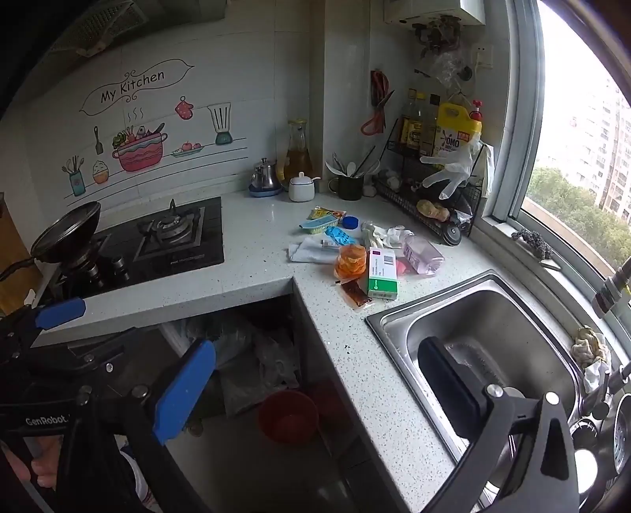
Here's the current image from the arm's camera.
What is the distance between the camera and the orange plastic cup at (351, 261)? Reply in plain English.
From the lens, the orange plastic cup at (351, 261) is about 46.1cm away.
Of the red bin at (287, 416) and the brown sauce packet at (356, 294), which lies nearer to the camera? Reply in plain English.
Checking the red bin at (287, 416) against the brown sauce packet at (356, 294), the one with less depth is the brown sauce packet.
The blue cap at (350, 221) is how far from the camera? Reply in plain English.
The distance from the camera to the blue cap at (350, 221) is 65.3cm.
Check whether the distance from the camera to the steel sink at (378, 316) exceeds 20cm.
Yes.
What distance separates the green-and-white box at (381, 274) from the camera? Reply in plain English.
The z-distance from the camera to the green-and-white box at (381, 274) is 45.9cm.
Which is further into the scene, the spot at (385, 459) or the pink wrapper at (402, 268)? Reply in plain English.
Of the spot at (385, 459) and the pink wrapper at (402, 268), the one sitting further away is the pink wrapper at (402, 268).
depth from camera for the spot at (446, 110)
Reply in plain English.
From where the picture was taken, the spot at (446, 110) is about 52.0cm away.
